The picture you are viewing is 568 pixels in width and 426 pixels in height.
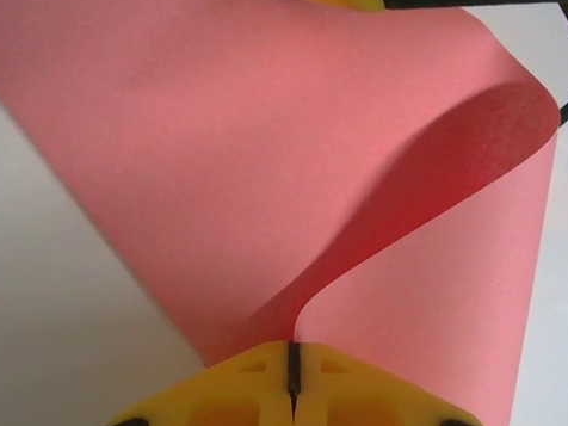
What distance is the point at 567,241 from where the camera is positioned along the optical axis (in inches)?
5.07

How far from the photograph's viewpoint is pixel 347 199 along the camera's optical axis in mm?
104

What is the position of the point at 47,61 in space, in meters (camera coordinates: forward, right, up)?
(0.089, -0.045, 0.029)

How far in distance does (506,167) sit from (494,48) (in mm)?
30

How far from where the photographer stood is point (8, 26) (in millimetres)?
88

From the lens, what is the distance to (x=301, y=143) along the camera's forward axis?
101mm

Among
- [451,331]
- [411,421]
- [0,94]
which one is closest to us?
[411,421]

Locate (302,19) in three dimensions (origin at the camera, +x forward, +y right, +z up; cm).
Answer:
(10.2, 0.4, 4.3)

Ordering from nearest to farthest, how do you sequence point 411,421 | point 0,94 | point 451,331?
point 411,421 < point 0,94 < point 451,331

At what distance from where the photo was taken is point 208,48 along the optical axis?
0.317ft

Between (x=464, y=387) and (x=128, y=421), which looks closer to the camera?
(x=128, y=421)

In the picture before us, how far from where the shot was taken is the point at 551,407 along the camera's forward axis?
0.415ft

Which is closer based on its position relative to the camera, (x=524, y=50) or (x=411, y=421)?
(x=411, y=421)

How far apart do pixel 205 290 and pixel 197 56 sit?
4.8cm

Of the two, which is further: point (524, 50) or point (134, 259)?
point (524, 50)

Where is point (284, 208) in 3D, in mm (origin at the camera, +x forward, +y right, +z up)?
(100, 0, 1)

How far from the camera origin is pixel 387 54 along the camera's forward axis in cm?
10.7

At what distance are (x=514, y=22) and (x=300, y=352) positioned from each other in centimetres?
10.5

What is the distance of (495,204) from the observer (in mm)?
113

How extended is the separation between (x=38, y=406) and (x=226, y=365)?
38 mm

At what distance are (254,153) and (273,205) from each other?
0.46 inches

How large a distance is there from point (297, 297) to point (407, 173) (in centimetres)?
3.8

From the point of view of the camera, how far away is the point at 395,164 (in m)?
0.107
